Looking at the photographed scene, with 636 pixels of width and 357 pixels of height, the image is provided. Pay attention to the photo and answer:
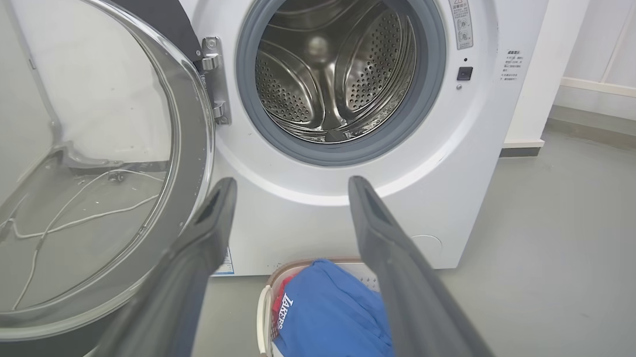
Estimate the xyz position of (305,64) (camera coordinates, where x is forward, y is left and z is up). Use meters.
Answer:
(0.796, 0.036, 0.320)

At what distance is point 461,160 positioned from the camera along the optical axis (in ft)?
1.797

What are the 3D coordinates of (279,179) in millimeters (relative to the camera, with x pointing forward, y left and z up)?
(559, 77, -2)

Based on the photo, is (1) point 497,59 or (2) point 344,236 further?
(2) point 344,236

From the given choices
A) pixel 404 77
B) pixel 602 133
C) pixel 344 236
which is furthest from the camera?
pixel 602 133

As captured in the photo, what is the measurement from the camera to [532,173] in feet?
3.763

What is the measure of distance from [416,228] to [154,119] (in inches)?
21.11

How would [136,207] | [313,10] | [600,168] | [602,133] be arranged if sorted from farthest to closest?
[602,133], [600,168], [313,10], [136,207]

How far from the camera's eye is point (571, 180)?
1.103 meters

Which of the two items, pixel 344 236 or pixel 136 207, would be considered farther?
pixel 344 236

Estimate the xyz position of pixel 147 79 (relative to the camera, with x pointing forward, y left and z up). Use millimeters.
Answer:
(288, 181, 106)

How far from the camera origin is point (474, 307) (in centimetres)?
65.8

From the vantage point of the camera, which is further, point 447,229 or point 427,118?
point 447,229

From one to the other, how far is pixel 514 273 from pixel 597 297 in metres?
0.176

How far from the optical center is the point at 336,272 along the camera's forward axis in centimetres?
53.9

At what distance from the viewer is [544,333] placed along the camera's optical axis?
61.2 centimetres

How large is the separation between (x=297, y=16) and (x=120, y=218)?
64.5 cm

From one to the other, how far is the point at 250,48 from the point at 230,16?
5.3 cm

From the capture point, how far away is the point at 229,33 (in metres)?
0.423

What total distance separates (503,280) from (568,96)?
1.407 metres

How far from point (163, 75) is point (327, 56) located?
1.911ft

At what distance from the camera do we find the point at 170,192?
0.360 meters

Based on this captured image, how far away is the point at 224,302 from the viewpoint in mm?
644
